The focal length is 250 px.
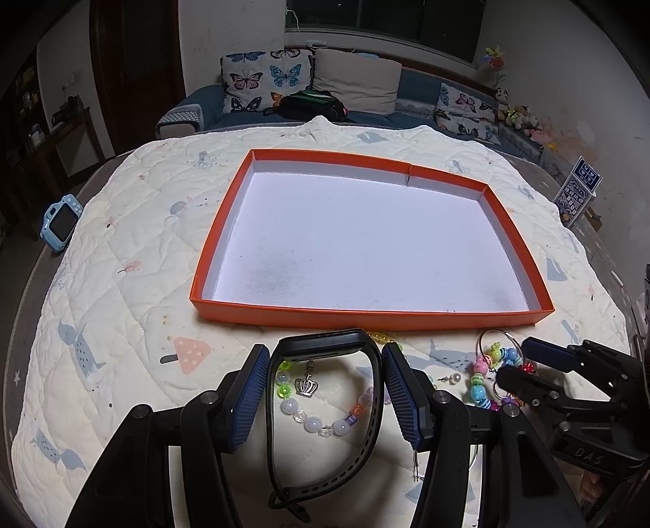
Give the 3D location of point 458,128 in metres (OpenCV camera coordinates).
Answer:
(1.009, -1.166, 1.431)

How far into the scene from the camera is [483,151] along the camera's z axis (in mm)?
401

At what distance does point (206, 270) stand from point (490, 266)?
259 mm

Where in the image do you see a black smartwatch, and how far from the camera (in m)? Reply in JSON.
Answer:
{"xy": [325, 345], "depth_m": 0.114}

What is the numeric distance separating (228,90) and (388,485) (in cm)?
190.3

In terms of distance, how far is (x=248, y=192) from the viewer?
0.24 meters

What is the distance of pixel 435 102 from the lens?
4.849ft

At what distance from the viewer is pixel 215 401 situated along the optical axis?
0.227ft

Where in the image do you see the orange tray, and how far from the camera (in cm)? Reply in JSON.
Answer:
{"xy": [366, 315], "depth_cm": 14.5}

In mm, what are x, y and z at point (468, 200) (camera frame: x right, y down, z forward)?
(190, -110, 281)

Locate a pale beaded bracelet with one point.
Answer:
(317, 424)

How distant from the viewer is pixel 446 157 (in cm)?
34.3

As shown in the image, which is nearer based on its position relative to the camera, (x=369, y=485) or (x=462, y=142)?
(x=369, y=485)

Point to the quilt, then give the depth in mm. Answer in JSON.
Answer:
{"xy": [122, 252], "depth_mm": 192}

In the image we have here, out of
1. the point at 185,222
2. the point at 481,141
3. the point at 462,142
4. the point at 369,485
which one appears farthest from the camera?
the point at 481,141

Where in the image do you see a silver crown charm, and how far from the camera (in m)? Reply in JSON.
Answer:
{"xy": [305, 386], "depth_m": 0.145}

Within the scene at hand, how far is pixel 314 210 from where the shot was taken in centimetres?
23.2

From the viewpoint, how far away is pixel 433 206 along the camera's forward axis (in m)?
0.26

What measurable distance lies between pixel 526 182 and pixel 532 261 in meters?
0.36

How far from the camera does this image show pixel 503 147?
1.40m

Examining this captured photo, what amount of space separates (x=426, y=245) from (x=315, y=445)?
192 mm

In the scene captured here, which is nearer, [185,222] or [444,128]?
[185,222]
